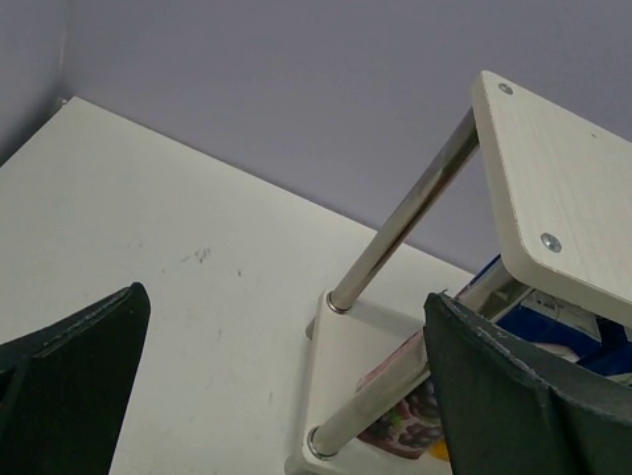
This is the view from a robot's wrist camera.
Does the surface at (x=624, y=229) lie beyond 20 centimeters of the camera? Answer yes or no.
yes
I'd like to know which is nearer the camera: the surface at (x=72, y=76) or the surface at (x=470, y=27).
surface at (x=470, y=27)
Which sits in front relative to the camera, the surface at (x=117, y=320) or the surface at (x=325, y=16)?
surface at (x=117, y=320)
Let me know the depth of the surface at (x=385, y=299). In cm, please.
68.8
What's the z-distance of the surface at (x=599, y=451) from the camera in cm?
6.2
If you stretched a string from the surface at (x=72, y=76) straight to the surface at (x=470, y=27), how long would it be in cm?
51.0
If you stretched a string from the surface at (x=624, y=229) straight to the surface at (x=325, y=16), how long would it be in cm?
40.9
